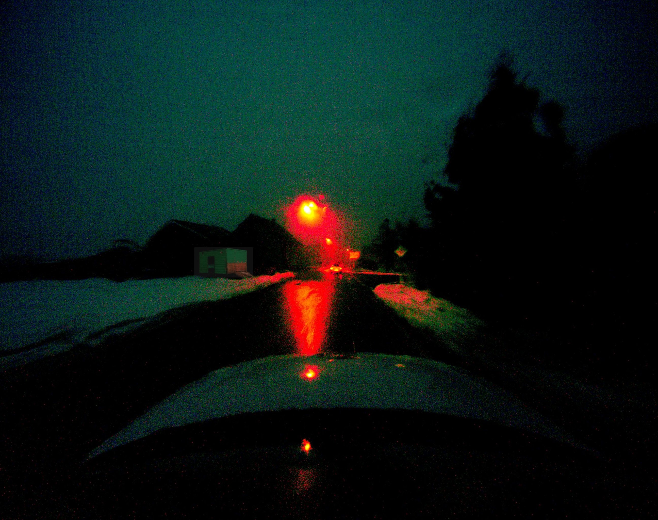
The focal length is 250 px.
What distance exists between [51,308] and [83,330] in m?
5.60

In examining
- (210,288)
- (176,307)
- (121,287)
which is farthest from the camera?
(121,287)

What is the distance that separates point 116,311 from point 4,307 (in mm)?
6112

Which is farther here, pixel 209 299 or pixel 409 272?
pixel 409 272

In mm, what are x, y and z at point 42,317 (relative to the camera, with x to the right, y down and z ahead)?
(-9195, 1834, 7779)

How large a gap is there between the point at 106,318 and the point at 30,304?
716 cm

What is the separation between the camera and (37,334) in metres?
5.93

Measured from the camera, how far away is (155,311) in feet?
25.6

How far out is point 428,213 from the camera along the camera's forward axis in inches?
632

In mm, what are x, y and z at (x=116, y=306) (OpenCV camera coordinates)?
(-8447, 1821, 9582)

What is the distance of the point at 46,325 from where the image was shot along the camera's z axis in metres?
6.68

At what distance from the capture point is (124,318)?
7049 mm

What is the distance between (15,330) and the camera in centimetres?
641

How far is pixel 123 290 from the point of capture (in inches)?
607

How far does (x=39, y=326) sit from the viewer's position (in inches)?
262

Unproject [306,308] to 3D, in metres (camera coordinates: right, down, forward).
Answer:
(-0.91, 1.63, 8.20)

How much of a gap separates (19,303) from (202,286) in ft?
26.0

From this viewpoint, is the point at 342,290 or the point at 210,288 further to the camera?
the point at 210,288

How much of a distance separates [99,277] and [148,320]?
29853 millimetres

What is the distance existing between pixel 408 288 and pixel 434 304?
353 centimetres

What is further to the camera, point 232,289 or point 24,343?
point 232,289

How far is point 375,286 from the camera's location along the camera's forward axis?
14.6 metres

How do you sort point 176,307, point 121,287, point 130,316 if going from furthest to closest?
1. point 121,287
2. point 176,307
3. point 130,316
